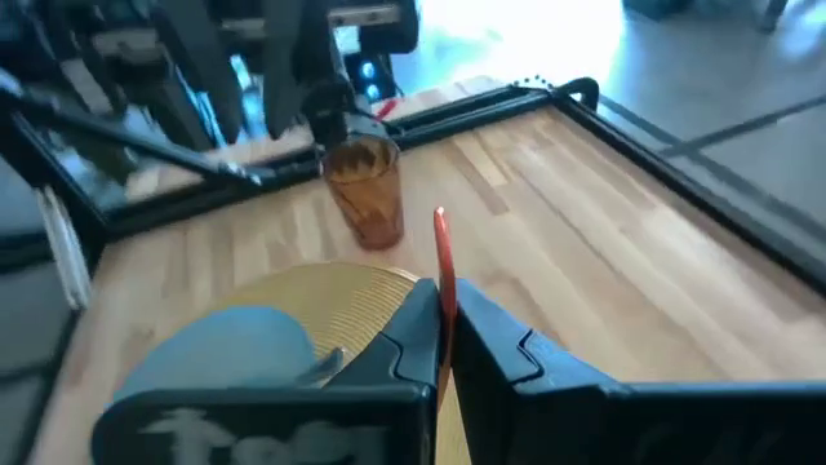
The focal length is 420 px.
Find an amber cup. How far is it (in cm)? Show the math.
Pixel: (359, 165)
Endpoints: (359, 136), (365, 248)
Size in the image = √((365 - 359)² + (248 - 136)²) = 112 px
Real size ≈ 13.1 cm
Distance = focal length × real size / size in the image = 420 × 13.1 / 112 = 49.1 cm
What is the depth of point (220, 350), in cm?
38.0
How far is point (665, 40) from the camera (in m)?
2.700
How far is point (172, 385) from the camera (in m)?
0.361
